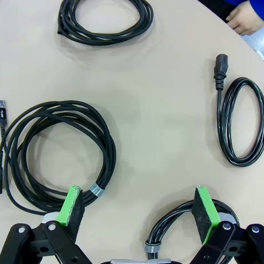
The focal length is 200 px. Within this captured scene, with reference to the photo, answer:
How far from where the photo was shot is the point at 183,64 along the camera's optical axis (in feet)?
0.93

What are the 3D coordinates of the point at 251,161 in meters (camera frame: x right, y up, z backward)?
(0.184, -0.044, -0.270)

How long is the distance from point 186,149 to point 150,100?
3.21 inches

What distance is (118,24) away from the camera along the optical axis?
0.28 m

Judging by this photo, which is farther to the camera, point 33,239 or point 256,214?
point 256,214

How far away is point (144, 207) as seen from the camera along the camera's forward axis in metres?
0.25

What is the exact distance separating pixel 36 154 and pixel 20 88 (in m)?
0.09

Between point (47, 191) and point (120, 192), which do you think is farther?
point (120, 192)

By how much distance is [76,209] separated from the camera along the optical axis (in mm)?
117

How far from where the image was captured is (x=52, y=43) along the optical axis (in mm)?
257

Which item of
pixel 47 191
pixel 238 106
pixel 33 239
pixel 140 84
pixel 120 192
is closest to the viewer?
pixel 33 239

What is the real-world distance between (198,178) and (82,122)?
172 millimetres

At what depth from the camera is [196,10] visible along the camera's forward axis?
0.997 feet

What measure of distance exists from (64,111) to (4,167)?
4.18 inches

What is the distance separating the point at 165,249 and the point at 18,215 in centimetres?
20.6

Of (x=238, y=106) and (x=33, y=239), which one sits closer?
(x=33, y=239)

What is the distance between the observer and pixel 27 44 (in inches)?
9.86

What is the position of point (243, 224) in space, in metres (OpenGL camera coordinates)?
(0.181, -0.148, -0.263)

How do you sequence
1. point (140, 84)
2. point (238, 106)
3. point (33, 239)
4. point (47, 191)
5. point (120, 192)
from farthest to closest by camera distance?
1. point (238, 106)
2. point (140, 84)
3. point (120, 192)
4. point (47, 191)
5. point (33, 239)

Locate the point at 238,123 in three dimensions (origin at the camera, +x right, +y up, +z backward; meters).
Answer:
(0.167, 0.014, -0.283)

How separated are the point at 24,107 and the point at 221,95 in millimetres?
286

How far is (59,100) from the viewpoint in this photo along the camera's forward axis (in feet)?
0.81

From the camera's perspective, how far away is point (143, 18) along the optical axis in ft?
0.89
